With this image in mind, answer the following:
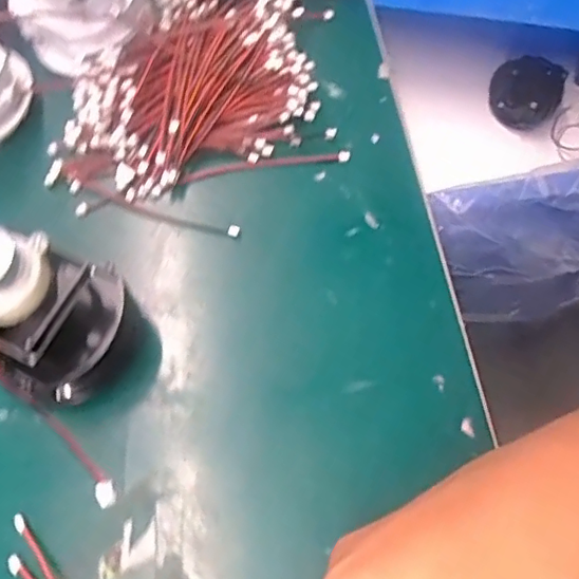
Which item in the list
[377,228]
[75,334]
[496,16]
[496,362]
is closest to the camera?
[75,334]

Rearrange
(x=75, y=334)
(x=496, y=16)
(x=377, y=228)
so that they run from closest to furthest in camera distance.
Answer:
(x=75, y=334), (x=377, y=228), (x=496, y=16)

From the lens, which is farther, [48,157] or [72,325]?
[48,157]

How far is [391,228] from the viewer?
0.997 ft

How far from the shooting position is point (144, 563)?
24.9 centimetres

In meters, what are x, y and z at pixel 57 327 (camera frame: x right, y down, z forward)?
(-0.093, 0.015, 0.236)

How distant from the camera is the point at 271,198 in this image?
0.312m

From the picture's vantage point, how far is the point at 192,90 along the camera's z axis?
31.5 cm

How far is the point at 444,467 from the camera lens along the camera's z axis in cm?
26.2

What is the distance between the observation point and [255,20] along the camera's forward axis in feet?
1.071

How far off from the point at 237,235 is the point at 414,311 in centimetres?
9.7

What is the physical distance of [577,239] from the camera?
0.518 metres

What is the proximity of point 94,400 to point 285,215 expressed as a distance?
132 mm

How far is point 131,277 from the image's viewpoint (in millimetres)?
301

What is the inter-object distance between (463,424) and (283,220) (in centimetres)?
13.3

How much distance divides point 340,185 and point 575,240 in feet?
0.992

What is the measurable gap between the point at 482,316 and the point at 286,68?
18.24 inches

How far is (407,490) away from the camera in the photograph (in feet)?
0.859

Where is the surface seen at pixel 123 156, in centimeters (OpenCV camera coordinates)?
(-8.9, -7.1, 31.6)

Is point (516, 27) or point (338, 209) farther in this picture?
point (516, 27)

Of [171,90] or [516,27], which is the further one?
[516,27]

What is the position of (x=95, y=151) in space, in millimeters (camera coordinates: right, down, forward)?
(-105, -75, 320)

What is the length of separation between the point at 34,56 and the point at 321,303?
0.223 m
